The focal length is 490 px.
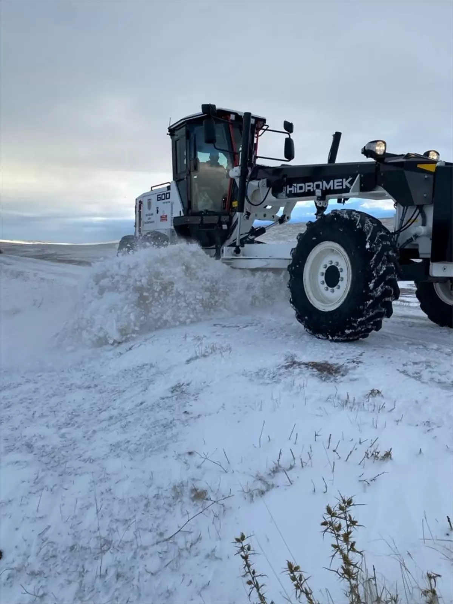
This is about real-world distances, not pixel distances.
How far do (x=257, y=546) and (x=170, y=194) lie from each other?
7.63 metres

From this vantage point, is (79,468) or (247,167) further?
(247,167)

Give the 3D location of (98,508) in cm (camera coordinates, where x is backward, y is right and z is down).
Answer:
(-292, -76, 122)

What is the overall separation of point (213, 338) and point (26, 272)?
11.8 meters

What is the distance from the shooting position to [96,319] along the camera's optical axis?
6277mm

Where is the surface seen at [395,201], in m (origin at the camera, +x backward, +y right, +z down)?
(-5.14, 1.76, -1.05)

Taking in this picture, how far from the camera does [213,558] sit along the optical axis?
8.09 feet

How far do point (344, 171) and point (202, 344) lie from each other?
257cm

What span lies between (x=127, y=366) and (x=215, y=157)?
4.77m

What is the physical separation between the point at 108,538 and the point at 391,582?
1.48 m

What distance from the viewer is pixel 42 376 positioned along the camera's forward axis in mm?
5402

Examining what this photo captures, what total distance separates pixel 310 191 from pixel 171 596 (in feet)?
16.5

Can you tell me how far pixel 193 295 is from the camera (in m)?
6.66

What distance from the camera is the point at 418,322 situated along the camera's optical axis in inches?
259

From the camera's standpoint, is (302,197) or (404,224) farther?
(302,197)

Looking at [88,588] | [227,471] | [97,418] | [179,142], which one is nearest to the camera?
[88,588]

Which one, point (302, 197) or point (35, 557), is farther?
point (302, 197)

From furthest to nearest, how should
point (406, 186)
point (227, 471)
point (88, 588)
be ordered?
point (406, 186) → point (227, 471) → point (88, 588)

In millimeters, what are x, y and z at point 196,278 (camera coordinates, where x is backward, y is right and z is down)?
(-6762, -405, -318)

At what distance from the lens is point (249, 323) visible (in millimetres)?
6113

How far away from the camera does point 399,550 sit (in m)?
2.25

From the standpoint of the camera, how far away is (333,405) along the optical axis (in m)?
3.42

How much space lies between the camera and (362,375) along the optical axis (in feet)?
12.8
